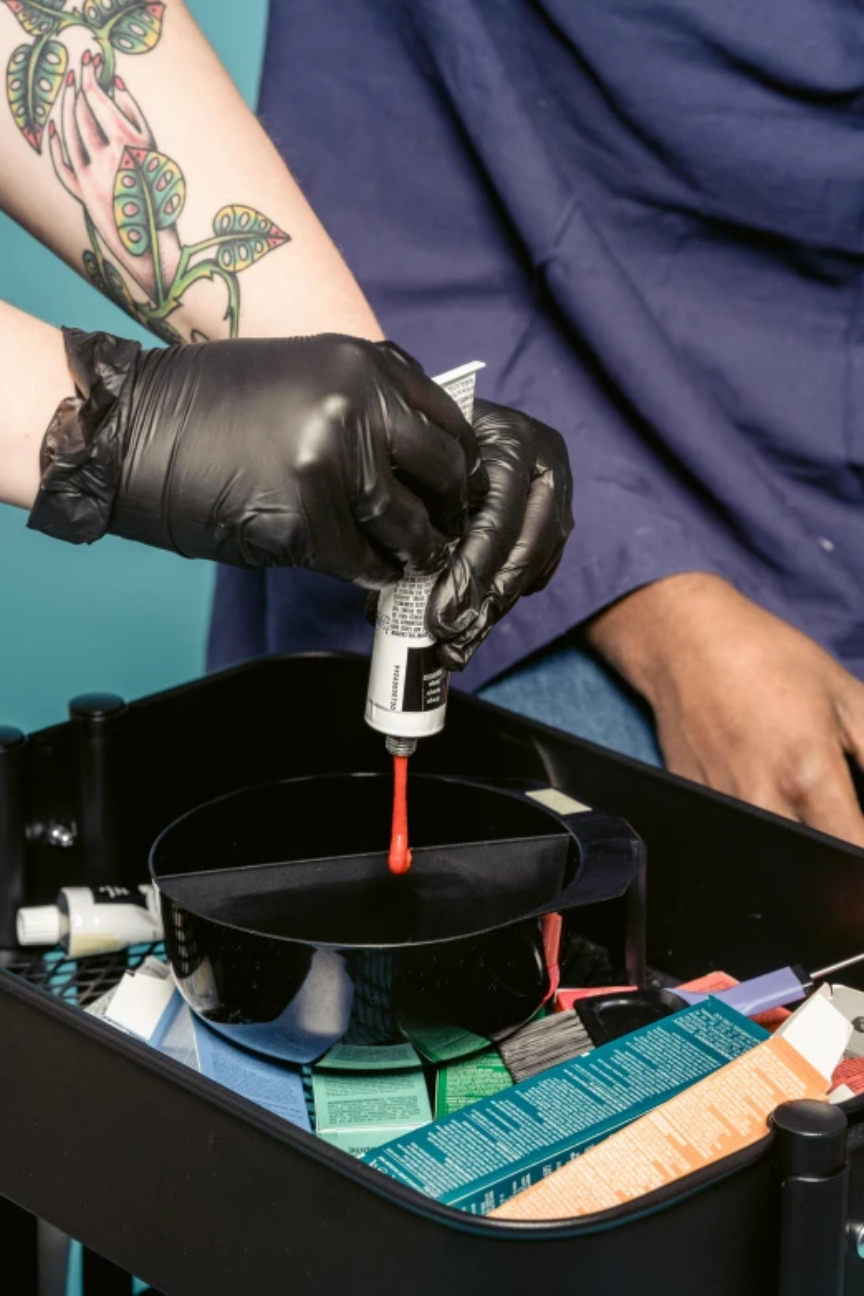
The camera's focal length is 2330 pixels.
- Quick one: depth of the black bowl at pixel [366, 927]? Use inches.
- Its depth is about 39.1 in.
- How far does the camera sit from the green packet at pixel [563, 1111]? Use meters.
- 0.872 m from the camera.
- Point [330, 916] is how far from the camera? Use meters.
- 0.996 m or so.
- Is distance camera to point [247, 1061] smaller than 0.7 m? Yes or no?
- no
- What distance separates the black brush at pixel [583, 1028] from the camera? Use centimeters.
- Looks like 96.2 cm.
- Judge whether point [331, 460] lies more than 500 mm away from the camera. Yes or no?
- yes
